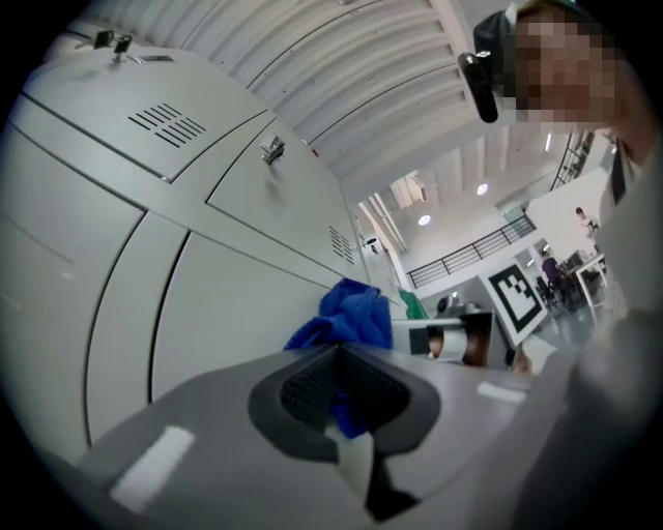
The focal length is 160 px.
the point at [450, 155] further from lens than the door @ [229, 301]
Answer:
Yes.
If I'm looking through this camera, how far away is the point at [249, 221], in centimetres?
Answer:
12.8 centimetres.
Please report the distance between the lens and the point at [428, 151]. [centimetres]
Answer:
113.5 centimetres.
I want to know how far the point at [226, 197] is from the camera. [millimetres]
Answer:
114 millimetres.
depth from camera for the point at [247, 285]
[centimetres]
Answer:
10.3 centimetres.
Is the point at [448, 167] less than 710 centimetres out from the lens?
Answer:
Yes.
